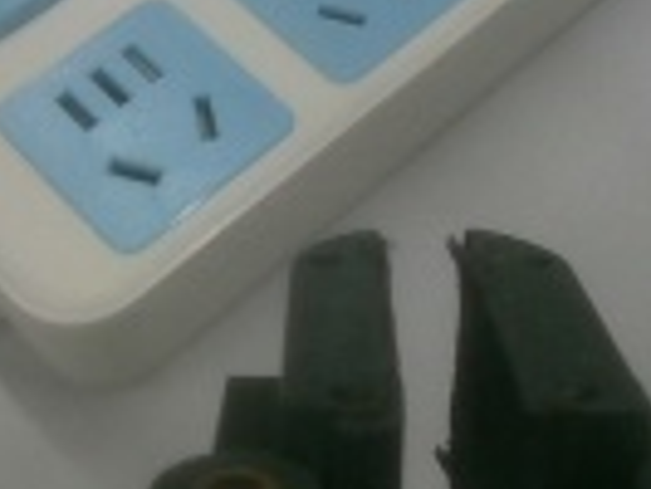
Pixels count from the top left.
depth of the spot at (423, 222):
18.8 cm
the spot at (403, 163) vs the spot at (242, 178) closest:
the spot at (242, 178)
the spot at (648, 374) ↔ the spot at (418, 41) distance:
6.7 cm
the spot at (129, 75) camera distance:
16.4 cm
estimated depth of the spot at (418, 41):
16.9 cm
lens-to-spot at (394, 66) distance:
16.7 cm
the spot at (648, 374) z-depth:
17.7 cm
